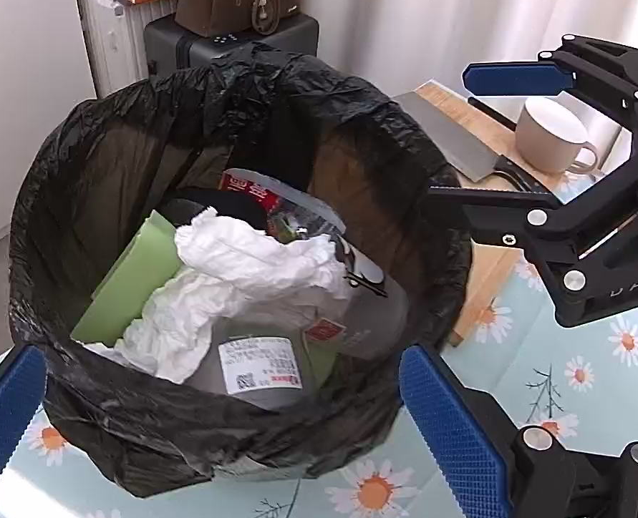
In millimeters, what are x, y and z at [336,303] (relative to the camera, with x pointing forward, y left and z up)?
(247, -10, -24)

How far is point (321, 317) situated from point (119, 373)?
0.127m

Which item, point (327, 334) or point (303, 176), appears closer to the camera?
point (327, 334)

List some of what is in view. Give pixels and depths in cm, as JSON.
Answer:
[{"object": "bin", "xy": [237, 257], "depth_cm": 20.6}]

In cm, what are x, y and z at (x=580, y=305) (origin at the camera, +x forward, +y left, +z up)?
(11.6, -8.0, -1.5)

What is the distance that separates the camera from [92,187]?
259 mm

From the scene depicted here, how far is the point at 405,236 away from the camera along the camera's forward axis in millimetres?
287

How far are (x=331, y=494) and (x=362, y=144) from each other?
25.1 cm

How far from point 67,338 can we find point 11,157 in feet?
4.047

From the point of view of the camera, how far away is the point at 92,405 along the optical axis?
138 mm

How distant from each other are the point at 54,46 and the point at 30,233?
1.094m

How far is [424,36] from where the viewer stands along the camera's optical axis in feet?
2.995

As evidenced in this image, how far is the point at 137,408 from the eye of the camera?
13.1 cm

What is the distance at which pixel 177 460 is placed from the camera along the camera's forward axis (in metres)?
0.183

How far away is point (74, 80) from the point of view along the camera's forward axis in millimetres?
1062

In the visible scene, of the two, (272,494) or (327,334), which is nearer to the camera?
(327,334)

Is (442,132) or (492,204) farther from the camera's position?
(442,132)

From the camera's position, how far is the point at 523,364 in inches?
15.23
